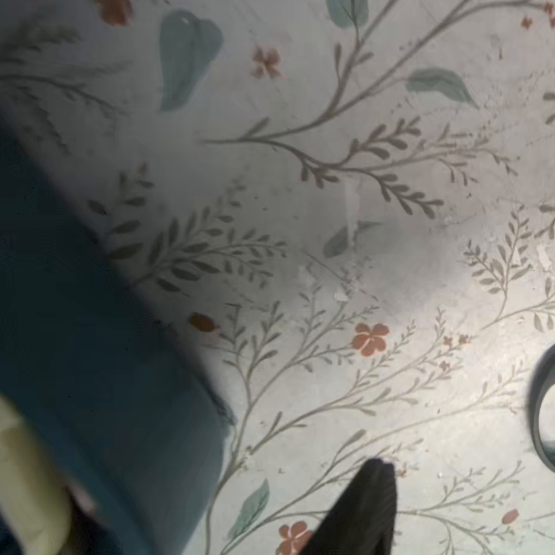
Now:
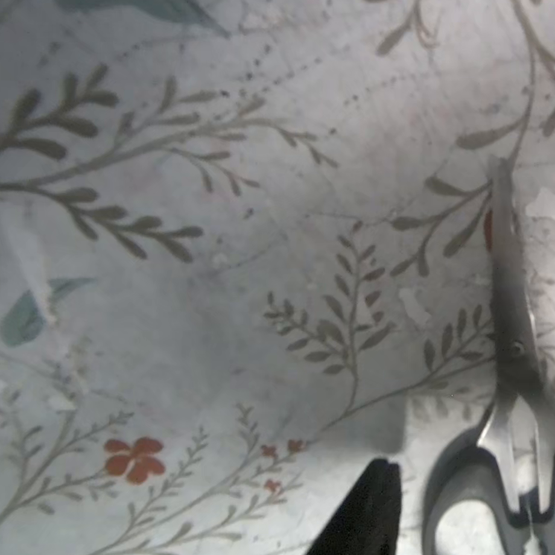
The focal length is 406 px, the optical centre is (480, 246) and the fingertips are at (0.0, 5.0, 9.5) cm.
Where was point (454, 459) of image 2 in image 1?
[553, 356]
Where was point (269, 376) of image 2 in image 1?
[458, 291]
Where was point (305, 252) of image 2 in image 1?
[492, 219]
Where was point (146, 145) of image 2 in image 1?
[428, 155]
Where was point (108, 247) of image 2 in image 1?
[394, 206]
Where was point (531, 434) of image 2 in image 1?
out of view
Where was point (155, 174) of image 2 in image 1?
[428, 170]
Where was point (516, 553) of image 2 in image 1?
out of view
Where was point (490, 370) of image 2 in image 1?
out of view
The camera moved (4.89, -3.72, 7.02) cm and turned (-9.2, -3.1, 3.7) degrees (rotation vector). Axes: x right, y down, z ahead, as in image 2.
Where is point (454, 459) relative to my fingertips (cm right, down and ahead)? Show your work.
In image 1: (553, 356)
Lens distortion: small
With the camera's turn undone = (553, 356) rotated by (9.2, 3.1, -3.7) degrees = (578, 284)
Disparity in y = 284 - 459 = -175 px
Pixels from centre = 284 - 246 = 38 px
Depth = (focal length × move down - pixels from centre × move ahead) / disparity = (406 × (-3.72) - 38 × 7.02) / (-175) = (-1510.32 - 266.76) / (-175) = -1777.08 / (-175) = 10.2 cm
Right of the camera ≈ -0.7 cm
Down from the camera ≈ 5.0 cm
From the fingertips = (right, down, depth) - fingertips = (-0.7, 5.0, 10.2) - (0.0, 5.0, 9.5) = (-0.7, 0.0, 0.7) cm
Between the fingers? maybe
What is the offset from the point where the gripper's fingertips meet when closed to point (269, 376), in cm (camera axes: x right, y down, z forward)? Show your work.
In image 1: (458, 291)
Lens distortion: small
With the camera's turn undone = (458, 291) rotated by (9.2, 3.1, -3.7) degrees = (481, 226)
Disparity in x = 481 - 269 = 212 px
Pixels from centre = 481 - 480 = 1 px
Depth = (focal length × move right - pixels from centre × move ahead) / disparity = (406 × 4.89 - 1 × 7.02) / 212 = (1985.34 - 7.02) / 212 = 1978.32 / 212 = 9.3 cm
Right of the camera ≈ -4.9 cm
Down from the camera ≈ 2.8 cm
From the fingertips = (right, down, depth) - fingertips = (-4.9, 2.8, 9.3) - (0.0, 5.0, 9.5) = (-4.9, -2.2, -0.2) cm
Between the fingers? no
